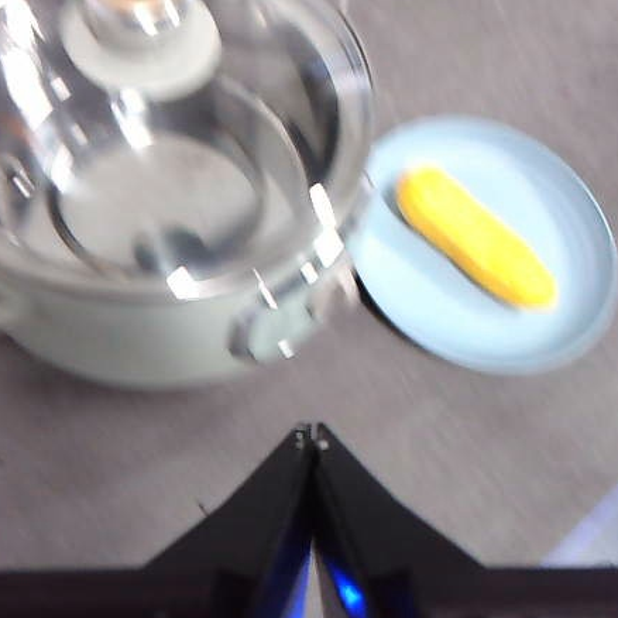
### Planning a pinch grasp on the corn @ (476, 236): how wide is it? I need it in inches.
Approx. 1.8 inches

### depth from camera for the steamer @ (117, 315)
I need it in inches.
Approx. 11.7 inches

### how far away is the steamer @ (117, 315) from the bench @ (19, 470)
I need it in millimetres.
Approx. 150 millimetres

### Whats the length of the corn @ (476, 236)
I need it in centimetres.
Approx. 14.4 centimetres

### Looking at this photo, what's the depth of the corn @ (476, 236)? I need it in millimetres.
Approx. 454 millimetres

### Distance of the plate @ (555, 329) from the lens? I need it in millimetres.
Approx. 456 millimetres

